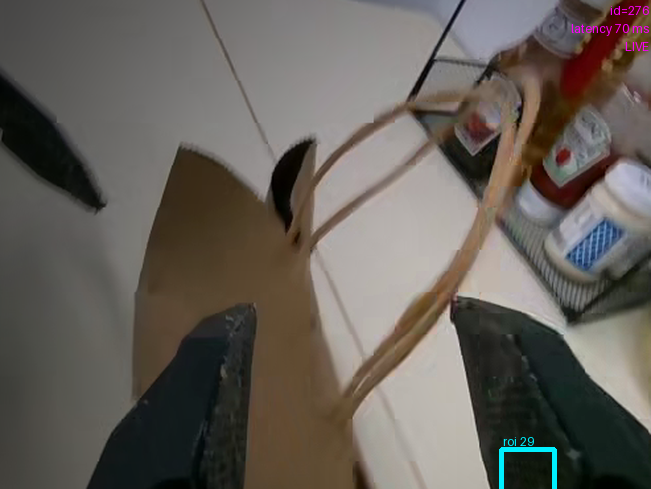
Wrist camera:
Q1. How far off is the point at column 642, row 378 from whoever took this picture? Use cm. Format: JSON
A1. {"value_cm": 43.7}

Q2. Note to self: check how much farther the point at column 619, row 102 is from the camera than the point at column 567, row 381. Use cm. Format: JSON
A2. {"value_cm": 40.0}

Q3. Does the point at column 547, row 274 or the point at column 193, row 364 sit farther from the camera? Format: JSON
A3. {"value": "point at column 547, row 274"}

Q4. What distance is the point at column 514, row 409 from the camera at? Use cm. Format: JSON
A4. {"value_cm": 7.5}

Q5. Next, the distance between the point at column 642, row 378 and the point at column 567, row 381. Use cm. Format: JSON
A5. {"value_cm": 44.6}

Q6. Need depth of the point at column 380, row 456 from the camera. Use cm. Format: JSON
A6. {"value_cm": 29.3}

